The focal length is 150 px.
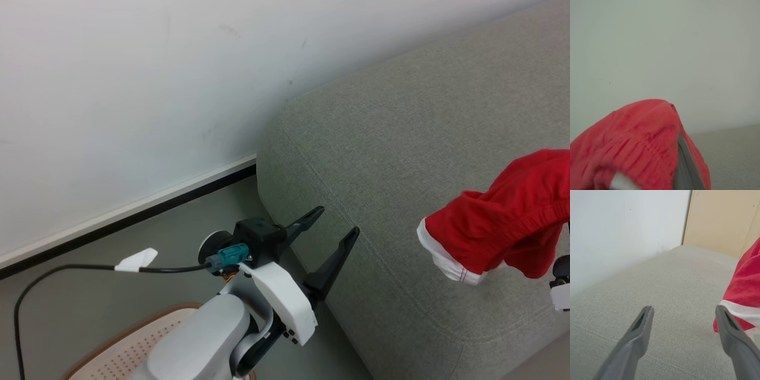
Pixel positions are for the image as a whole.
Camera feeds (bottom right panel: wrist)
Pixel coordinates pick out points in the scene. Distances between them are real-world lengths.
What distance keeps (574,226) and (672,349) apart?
1.668ft

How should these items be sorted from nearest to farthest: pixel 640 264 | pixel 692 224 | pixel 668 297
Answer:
pixel 668 297
pixel 640 264
pixel 692 224

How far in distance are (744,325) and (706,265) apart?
0.591 m

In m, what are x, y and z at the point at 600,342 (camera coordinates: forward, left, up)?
(0.346, 0.145, -0.130)

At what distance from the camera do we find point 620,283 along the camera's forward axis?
50.5 centimetres

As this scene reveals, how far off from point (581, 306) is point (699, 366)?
32.8cm

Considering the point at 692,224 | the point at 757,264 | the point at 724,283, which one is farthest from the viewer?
the point at 692,224

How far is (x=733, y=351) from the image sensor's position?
2.88 inches

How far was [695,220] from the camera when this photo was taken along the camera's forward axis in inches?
54.26

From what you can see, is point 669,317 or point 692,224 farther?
point 692,224

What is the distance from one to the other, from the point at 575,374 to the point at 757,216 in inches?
59.85

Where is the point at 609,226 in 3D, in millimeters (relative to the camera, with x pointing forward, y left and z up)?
(674, 230, 243)

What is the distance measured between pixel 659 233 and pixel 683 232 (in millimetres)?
501

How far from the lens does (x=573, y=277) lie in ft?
1.938

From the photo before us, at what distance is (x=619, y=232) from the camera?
74.1 cm

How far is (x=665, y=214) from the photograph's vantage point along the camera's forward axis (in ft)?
3.569

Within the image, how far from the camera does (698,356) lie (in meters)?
0.308

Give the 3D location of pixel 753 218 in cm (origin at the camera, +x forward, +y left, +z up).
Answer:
(122.9, -73.5, 55.8)

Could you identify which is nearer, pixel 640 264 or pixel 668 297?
pixel 668 297

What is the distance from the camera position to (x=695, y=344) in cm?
32.8

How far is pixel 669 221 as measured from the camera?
3.850 ft

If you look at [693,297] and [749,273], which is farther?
[693,297]

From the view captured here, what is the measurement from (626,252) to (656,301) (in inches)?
19.11
